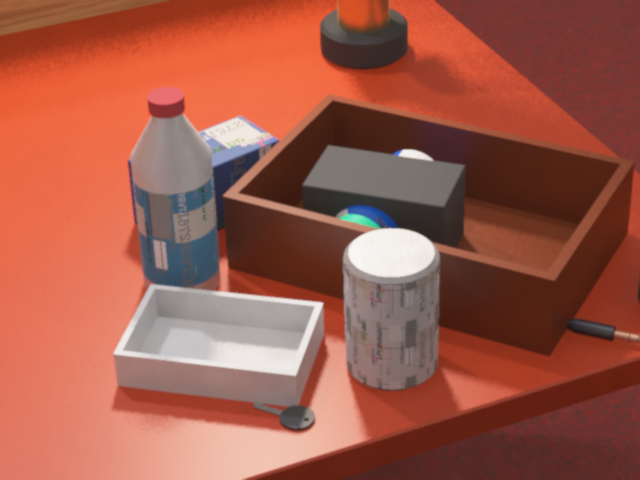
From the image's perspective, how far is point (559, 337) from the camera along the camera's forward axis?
4.353ft

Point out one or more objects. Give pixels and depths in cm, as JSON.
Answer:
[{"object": "can", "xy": [391, 309], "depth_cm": 123.3}, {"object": "tray", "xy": [220, 345], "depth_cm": 133.3}]

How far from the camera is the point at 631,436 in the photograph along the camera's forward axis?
7.787ft

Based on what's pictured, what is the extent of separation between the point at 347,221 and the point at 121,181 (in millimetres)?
300

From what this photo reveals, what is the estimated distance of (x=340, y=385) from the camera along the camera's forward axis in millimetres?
1290

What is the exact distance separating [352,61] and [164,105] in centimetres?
46.0

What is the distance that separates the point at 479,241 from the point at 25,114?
51.6cm

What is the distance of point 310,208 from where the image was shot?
1409 millimetres

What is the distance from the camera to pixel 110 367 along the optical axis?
1.317 meters

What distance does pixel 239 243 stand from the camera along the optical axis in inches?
55.47

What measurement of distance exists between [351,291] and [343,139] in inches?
12.91

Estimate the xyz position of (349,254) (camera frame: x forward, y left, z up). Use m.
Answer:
(1.247, -0.023, -0.011)

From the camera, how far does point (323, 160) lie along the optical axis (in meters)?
1.432

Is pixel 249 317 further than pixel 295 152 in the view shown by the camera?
No

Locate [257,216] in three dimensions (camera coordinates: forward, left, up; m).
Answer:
(1.383, 0.053, 0.020)

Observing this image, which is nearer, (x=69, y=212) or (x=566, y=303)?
(x=566, y=303)

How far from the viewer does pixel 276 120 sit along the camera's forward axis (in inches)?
64.91

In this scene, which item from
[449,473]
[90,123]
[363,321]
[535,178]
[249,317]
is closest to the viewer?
[363,321]
